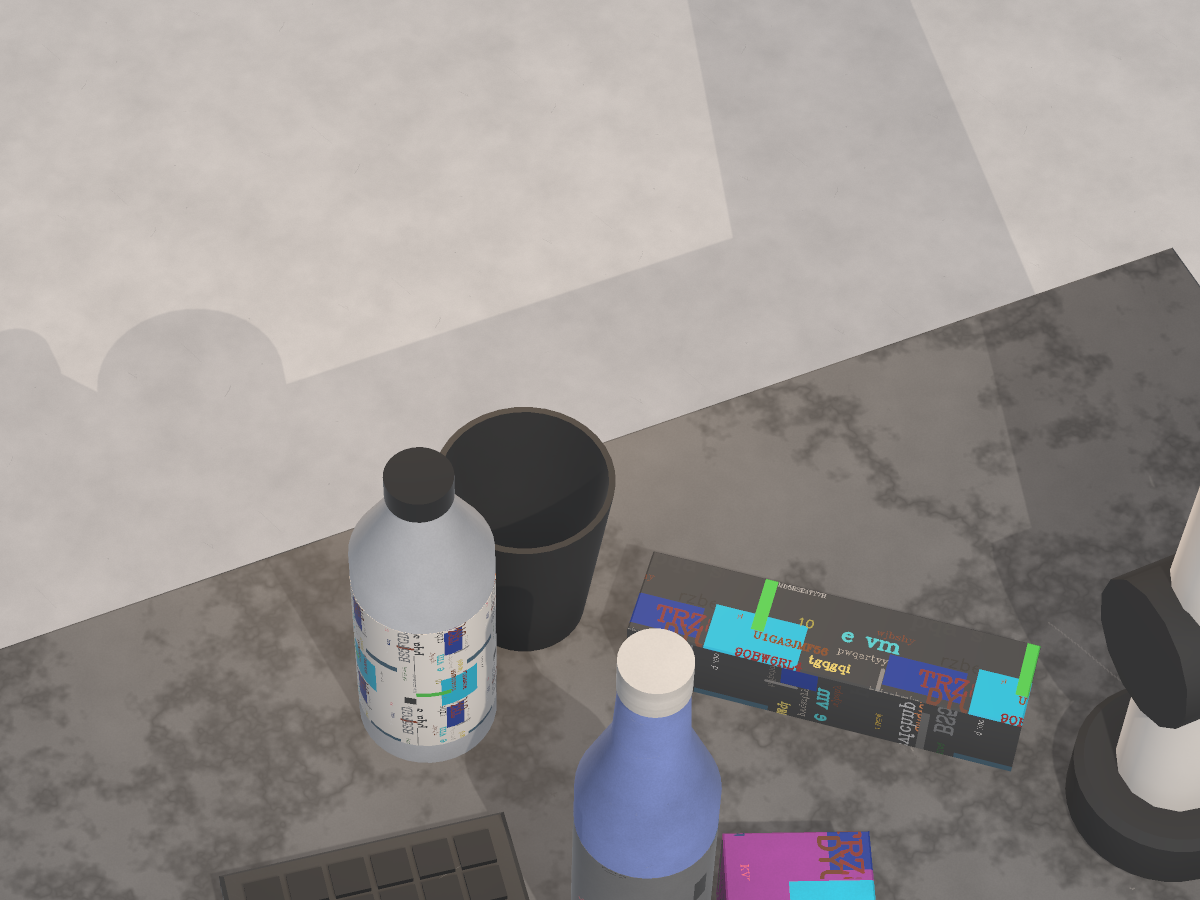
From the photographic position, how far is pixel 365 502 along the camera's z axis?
2.284 metres

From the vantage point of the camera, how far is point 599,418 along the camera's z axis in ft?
7.657

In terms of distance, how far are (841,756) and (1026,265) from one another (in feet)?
3.419

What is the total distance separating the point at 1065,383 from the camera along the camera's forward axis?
158.6 centimetres

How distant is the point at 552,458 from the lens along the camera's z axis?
4.801 feet

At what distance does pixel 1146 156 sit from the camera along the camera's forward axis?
2502 mm

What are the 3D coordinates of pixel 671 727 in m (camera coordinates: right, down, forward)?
(0.028, 0.107, 1.221)

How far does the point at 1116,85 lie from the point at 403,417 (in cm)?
66.1

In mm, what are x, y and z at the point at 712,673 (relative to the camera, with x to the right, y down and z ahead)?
(52, 103, 1454)

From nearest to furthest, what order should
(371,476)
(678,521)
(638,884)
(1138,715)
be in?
(638,884) → (1138,715) → (678,521) → (371,476)

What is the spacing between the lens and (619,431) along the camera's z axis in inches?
91.61

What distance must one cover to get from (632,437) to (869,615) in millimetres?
174

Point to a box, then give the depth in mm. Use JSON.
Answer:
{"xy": [843, 660], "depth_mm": 1436}

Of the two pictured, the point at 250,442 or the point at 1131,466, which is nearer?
the point at 1131,466

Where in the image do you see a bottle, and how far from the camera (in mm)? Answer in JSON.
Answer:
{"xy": [424, 613], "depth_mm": 1347}

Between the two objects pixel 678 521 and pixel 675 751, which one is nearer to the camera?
pixel 675 751

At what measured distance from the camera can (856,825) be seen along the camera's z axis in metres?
1.431

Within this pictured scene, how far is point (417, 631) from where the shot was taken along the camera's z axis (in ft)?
4.457

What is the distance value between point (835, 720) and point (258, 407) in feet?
3.155
